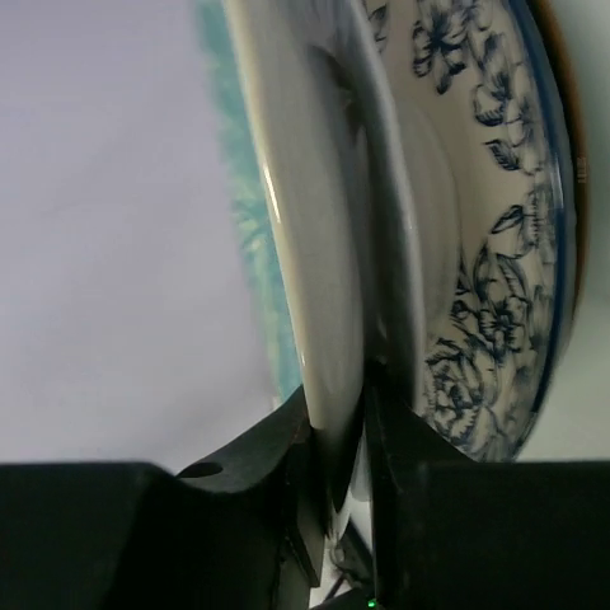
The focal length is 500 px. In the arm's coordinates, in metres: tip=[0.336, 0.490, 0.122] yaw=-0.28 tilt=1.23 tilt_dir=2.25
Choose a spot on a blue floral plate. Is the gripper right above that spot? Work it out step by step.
Blue floral plate: pixel (465, 62)
Where the gripper would land: (475, 349)
Gap right in the image ≈ -0.003 m
Gap up in the image ≈ 0.087 m
Image right, in the arm's axes = (cos(yaw), sin(yaw)) = (cos(-0.28), sin(-0.28)) = (0.961, -0.276)
Image up, in the arm's axes = (-sin(yaw), cos(yaw)) = (0.276, 0.961)
Move = gap right × image right + gap up × image up = -0.003 × (0.961, -0.276) + 0.087 × (0.276, 0.961) = (0.021, 0.084) m
Target = tip + move = (0.336, 0.490) + (0.021, 0.084) = (0.357, 0.574) m
Distance to move = √(0.021² + 0.084²) = 0.087 m
Lined up (within 0.02 m)? 0.087 ≥ 0.02, so no
